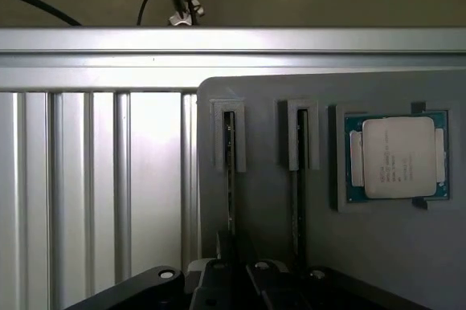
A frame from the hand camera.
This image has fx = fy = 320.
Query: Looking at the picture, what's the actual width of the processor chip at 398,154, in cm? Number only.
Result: 3.9
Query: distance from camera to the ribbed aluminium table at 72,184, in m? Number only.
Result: 0.186
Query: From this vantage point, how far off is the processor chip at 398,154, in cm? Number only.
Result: 16.2
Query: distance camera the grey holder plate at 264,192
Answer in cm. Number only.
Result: 17.5
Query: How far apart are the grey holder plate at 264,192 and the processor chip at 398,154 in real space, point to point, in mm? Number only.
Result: 72
